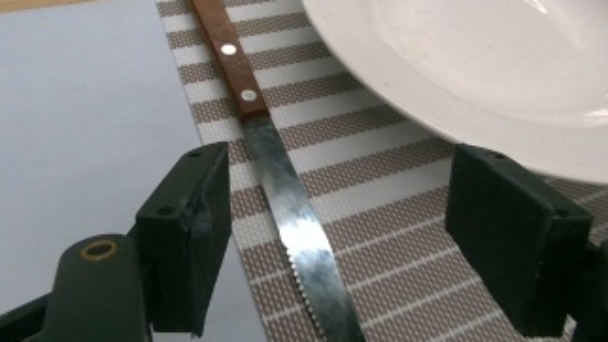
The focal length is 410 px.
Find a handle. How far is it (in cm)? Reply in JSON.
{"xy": [219, 33], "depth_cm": 18.5}
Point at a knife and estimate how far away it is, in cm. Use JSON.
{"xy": [303, 237], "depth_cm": 14.8}
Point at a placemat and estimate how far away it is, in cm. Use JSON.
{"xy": [372, 161], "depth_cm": 17.0}
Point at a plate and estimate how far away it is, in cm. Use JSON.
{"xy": [522, 40], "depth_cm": 21.0}
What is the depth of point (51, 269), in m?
0.134
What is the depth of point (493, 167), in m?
0.086
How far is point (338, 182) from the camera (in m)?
0.164
